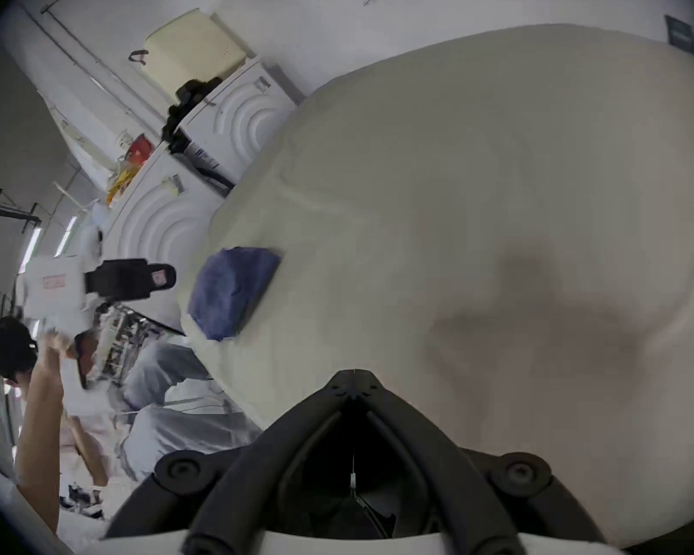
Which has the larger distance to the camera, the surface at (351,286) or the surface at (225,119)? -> surface at (225,119)
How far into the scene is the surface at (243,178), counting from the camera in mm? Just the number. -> 773
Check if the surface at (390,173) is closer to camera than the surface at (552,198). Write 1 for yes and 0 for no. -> 0
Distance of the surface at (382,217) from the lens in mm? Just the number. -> 291
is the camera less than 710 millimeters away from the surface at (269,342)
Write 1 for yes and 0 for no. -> 1
